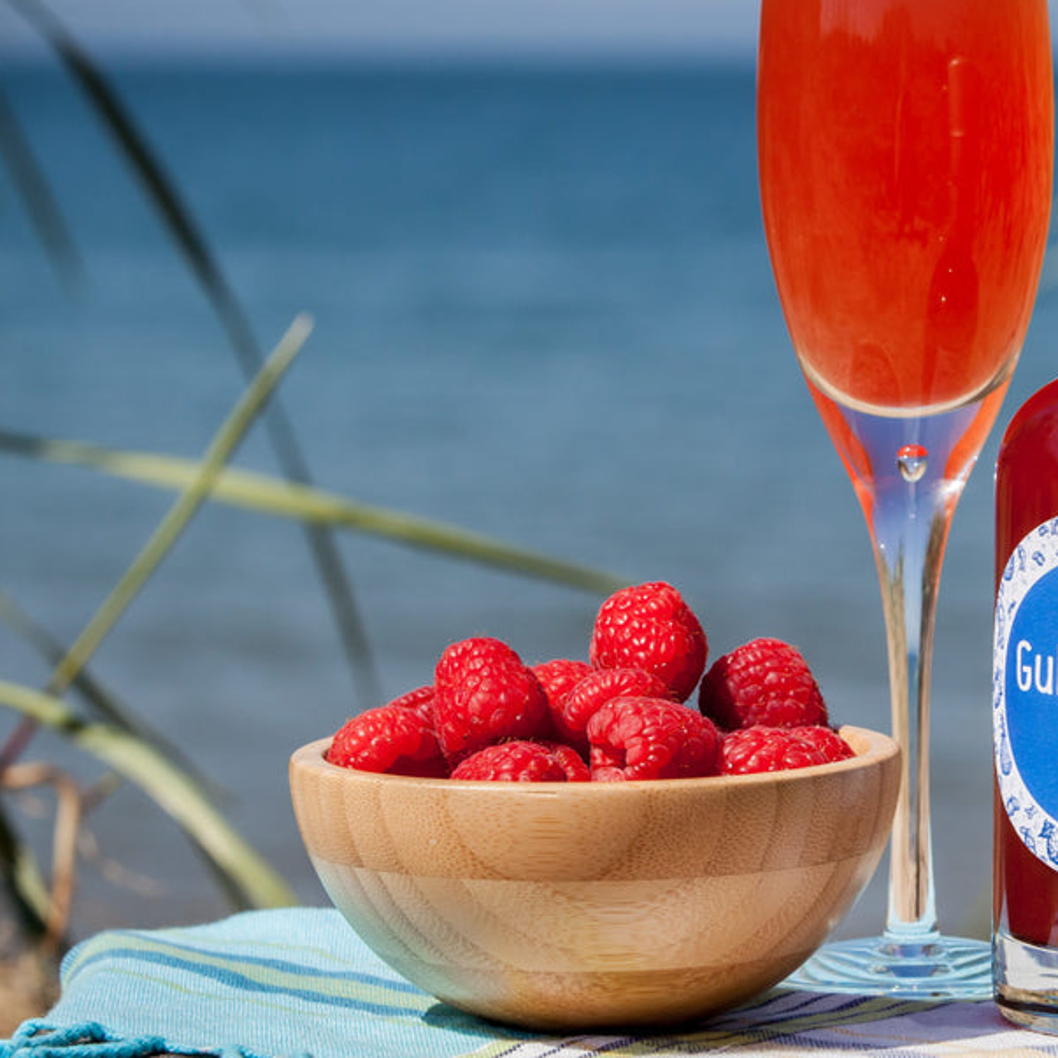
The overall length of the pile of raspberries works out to 95mm.
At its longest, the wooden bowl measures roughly 103mm.
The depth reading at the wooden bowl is 650mm.
